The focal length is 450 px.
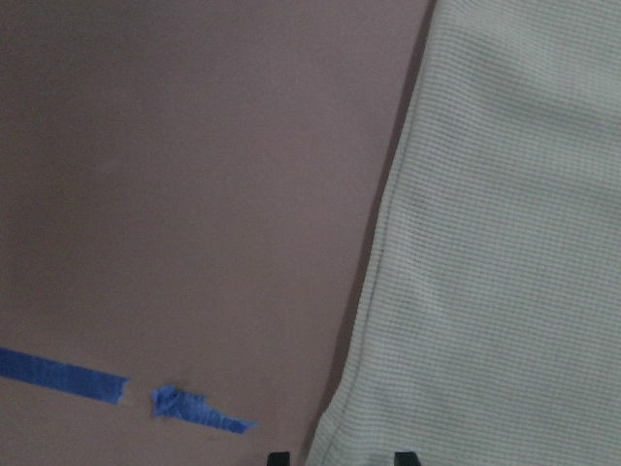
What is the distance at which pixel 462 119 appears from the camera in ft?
0.551

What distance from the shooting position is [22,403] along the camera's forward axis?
0.530ft

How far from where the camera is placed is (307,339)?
0.167m

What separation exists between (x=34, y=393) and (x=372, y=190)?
14.3 cm

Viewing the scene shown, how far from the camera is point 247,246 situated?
16.6 cm

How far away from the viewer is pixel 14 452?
161 millimetres

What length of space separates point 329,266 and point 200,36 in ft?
0.319

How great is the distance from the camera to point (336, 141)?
16.8cm

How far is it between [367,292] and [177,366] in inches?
2.93

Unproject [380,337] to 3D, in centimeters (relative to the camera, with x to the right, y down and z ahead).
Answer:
(2.6, 3.8, 16.7)

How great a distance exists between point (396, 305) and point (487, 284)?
0.116 ft

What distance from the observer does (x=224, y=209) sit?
0.166m

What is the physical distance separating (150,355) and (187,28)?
0.395ft

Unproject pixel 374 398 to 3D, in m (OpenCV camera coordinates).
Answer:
(0.023, 0.060, 0.166)

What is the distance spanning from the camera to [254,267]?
0.545 feet

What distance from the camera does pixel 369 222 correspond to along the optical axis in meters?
0.168

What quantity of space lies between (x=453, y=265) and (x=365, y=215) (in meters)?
0.038

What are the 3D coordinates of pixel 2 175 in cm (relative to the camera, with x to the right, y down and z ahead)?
(-11.2, -2.2, 16.3)
